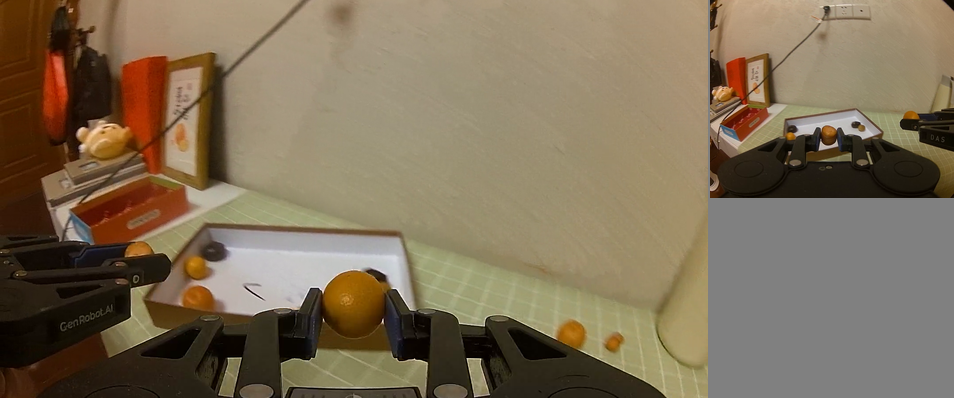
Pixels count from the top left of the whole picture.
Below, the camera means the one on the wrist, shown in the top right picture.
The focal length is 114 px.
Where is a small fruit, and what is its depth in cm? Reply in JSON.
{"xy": [828, 134], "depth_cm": 13.4}
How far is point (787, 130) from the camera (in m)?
0.429
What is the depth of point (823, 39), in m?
0.527
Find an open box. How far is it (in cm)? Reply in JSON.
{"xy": [870, 122], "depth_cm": 43.0}
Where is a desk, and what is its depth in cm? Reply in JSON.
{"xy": [896, 138], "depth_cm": 37.8}
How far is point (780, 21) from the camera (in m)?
0.523
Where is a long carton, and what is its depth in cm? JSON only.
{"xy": [744, 124], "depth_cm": 38.0}
